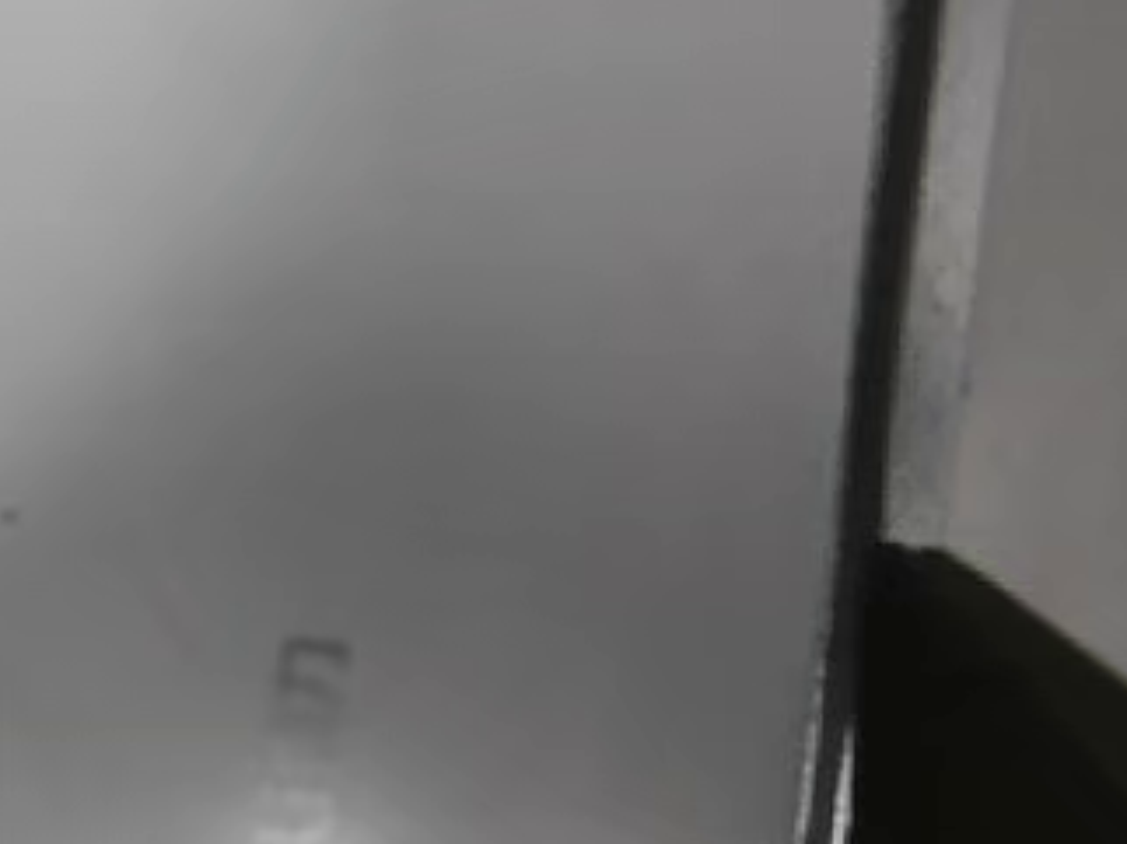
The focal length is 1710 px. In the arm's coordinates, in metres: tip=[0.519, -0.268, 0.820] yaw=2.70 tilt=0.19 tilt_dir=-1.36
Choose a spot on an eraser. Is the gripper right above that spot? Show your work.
Eraser: pixel (362, 239)
Where the gripper would land: (351, 674)
Gap right in the image ≈ 0.002 m
Gap up in the image ≈ 0.034 m
Image right, in the arm's axes = (cos(yaw), sin(yaw)) = (cos(2.70), sin(2.70)) = (-0.904, 0.427)
Image up, in the arm's axes = (-sin(yaw), cos(yaw)) = (-0.427, -0.904)
Move = gap right × image right + gap up × image up = 0.002 × (-0.904, 0.427) + 0.034 × (-0.427, -0.904) = (-0.016, -0.030) m
New position = tip + move = (0.519, -0.268) + (-0.016, -0.030) = (0.503, -0.298) m
Length of the move = √((-0.016)² + (-0.030)²) = 0.034 m
Lined up (within 0.02 m)? 0.034 ≥ 0.02, so no
